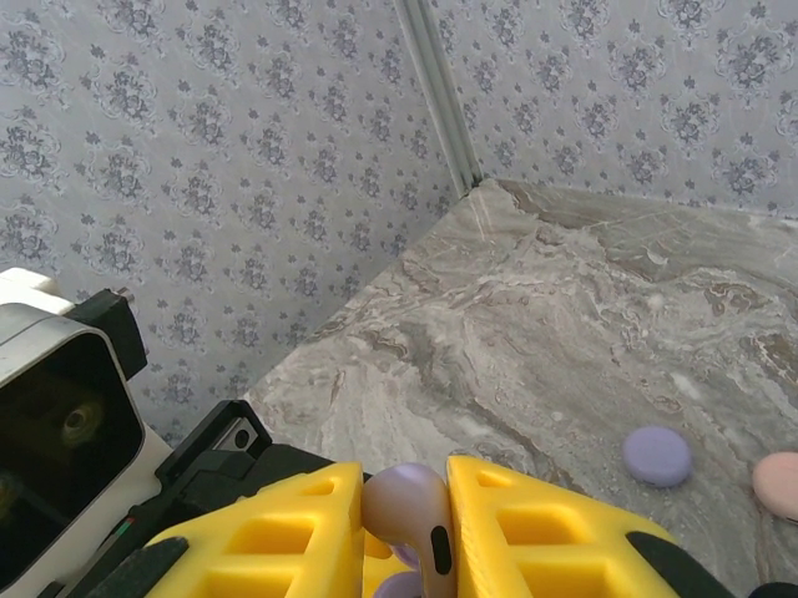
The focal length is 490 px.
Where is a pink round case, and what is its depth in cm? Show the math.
Location: (781, 484)
Edge pixels: (774, 454), (774, 515)
Apparent size = 515 - 454 = 61 px
True size ≈ 4.1 cm
Distance = focal length * true size / apparent size = 490 * 4.1 / 61 = 32.9 cm
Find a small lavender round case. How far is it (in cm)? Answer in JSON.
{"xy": [657, 456], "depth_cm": 37.6}
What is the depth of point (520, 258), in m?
0.643
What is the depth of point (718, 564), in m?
0.328
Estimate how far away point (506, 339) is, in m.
0.548
